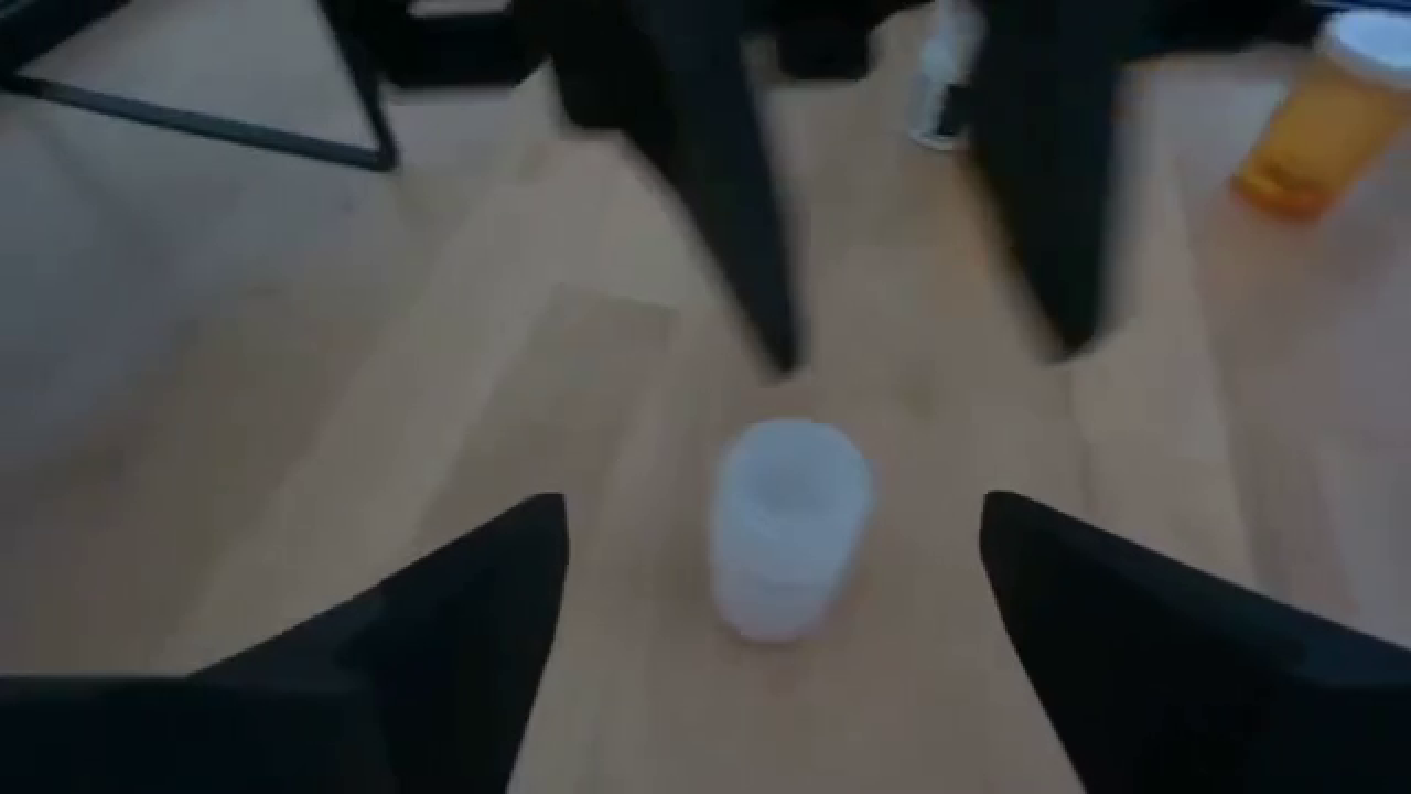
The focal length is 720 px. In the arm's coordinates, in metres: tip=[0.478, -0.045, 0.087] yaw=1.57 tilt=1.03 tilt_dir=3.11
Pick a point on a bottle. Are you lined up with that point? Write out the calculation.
Bottle: at (788, 530)
Spot straight below the gripper: (738, 704)
Error right in the image ≈ 0.008 m
Error up in the image ≈ 0.019 m
Image right, in the arm's axes = (cos(yaw), sin(yaw)) = (cos(1.57), sin(1.57)) = (0.001, 1.000)
Image up, in the arm's axes = (-sin(yaw), cos(yaw)) = (-1.000, 0.001)
Move = error right × image right + error up × image up = 0.008 × (0.001, 1.000) + 0.019 × (-1.000, 0.001) = (-0.019, 0.008) m
New position = tip + move = (0.478, -0.045) + (-0.019, 0.008) = (0.459, -0.037) m
Distance to move = √((-0.019)² + 0.008²) = 0.021 m
Lined up (within 0.02 m)? 0.021 ≥ 0.02, so no
